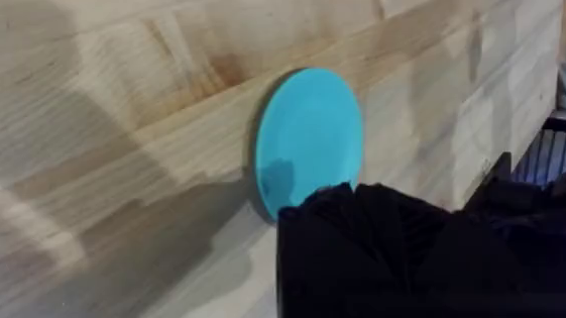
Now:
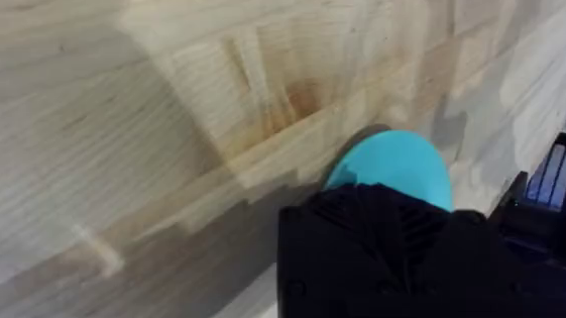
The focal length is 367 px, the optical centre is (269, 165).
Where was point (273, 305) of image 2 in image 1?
[228, 253]
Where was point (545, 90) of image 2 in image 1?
[516, 72]
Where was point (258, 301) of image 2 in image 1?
[211, 247]
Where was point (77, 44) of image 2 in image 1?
[20, 23]
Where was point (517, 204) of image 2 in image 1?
[500, 181]
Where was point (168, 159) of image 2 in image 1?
[106, 113]
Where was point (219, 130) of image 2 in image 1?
[150, 93]
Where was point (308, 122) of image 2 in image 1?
[237, 90]
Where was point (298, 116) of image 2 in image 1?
[225, 85]
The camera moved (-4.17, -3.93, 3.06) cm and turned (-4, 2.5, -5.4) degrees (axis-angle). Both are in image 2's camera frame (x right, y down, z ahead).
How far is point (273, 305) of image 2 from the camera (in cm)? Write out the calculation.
Same point in image 1: (228, 253)
Lens distortion: small
Corrected for the turn = (228, 253) rotated by (4, -2.5, 5.4) degrees = (206, 222)
Disparity in y = 222 - 305 = -83 px
Pixels from centre = 222 - 165 = 57 px
Depth = (focal length * move down - pixels from centre * move ahead) / disparity = (367 * (-3.93) - 57 * 3.06) / (-83) = (-1442.31 - 174.42) / (-83) = -1616.73 / (-83) = 19.5 cm
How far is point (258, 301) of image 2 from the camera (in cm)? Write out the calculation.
Same point in image 1: (211, 247)
Lens distortion: small
Corrected for the turn = (211, 247) rotated by (4, -2.5, 5.4) degrees = (189, 215)
Disparity in y = 215 - 301 = -86 px
Pixels from centre = 215 - 165 = 50 px
Depth = (focal length * move down - pixels from centre * move ahead) / disparity = (367 * (-3.93) - 50 * 3.06) / (-86) = (-1442.31 - 153) / (-86) = -1595.31 / (-86) = 18.6 cm
